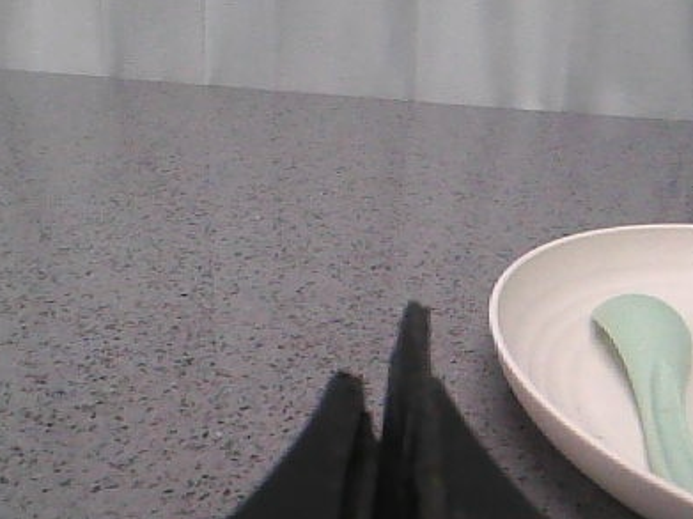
- Give me the range from the camera to the sage-green spoon-like utensil.
- about 0.297m
- Depth estimate for the spot at (x=293, y=385), please.
- about 0.312m
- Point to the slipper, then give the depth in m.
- not in view
- I want the one farther from the camera, the spot at (x=264, y=351) or the spot at (x=296, y=29).
- the spot at (x=296, y=29)
